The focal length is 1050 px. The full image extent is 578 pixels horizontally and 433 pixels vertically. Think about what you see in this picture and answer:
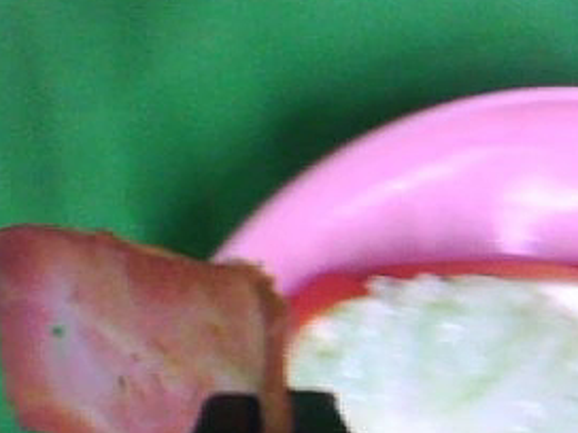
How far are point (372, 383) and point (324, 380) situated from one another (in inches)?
0.51

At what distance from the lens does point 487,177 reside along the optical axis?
0.949 feet

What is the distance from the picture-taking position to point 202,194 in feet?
0.91

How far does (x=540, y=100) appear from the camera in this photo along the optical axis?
26.6 cm

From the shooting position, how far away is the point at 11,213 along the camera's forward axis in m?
0.26

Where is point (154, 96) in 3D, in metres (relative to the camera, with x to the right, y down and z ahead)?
(-0.035, -0.031, 0.271)

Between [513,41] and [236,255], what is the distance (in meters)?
0.10

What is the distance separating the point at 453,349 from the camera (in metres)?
0.27

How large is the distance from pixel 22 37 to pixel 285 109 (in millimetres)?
71

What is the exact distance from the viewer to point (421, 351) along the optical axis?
27.2 cm

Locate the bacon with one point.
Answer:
(120, 347)

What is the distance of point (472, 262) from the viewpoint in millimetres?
289

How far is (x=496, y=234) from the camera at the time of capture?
29.5 centimetres

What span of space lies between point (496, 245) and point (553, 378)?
3.9cm

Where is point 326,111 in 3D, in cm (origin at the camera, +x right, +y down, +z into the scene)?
(1.0, -2.9, 28.5)
